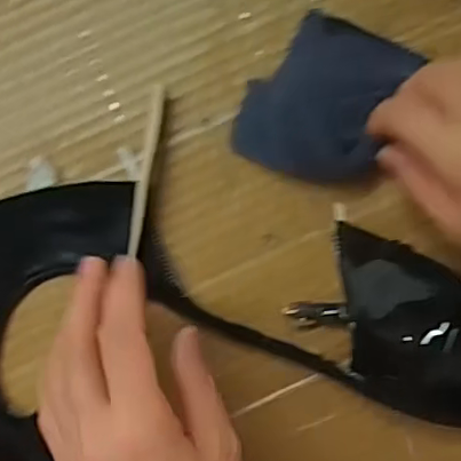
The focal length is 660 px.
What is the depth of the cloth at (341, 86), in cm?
35.1
